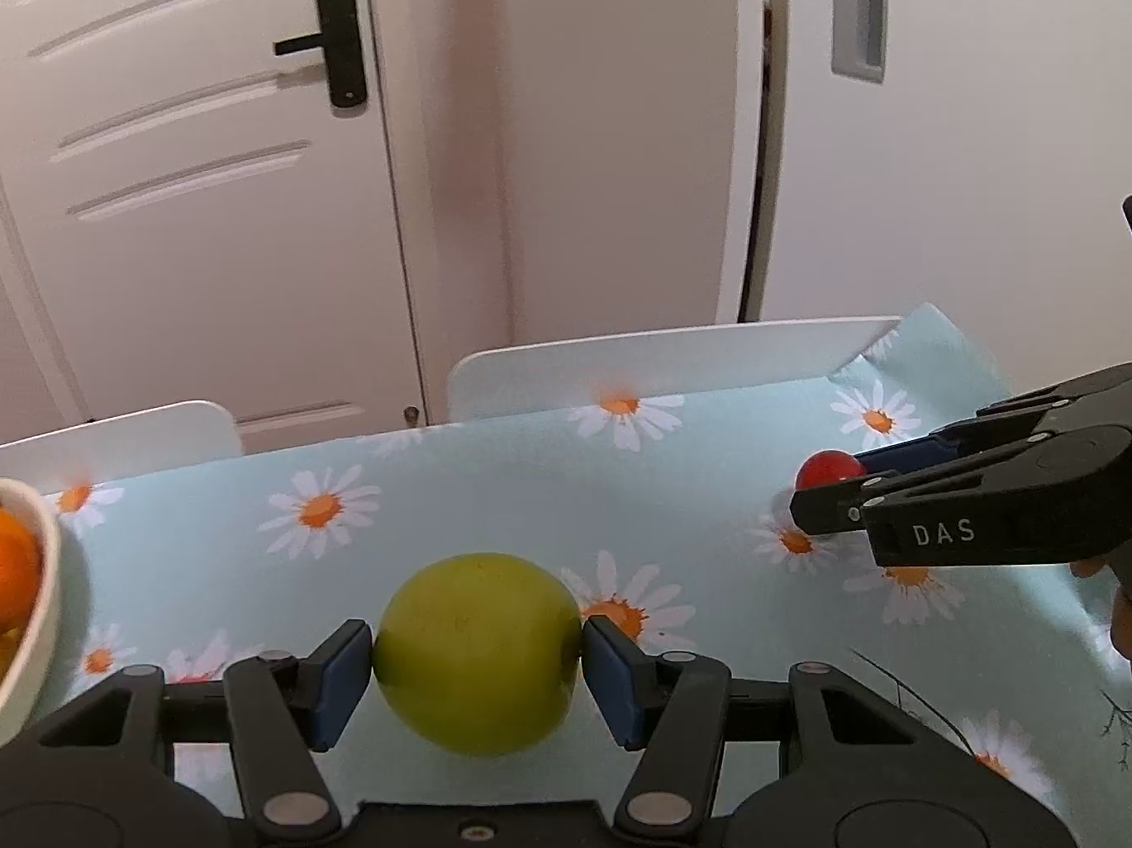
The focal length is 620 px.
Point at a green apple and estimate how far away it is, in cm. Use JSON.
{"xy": [478, 651], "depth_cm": 13.2}
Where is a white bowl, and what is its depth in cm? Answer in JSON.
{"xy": [48, 596], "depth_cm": 18.9}
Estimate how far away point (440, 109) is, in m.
0.916
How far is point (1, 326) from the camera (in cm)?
92.9
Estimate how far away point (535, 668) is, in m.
0.133
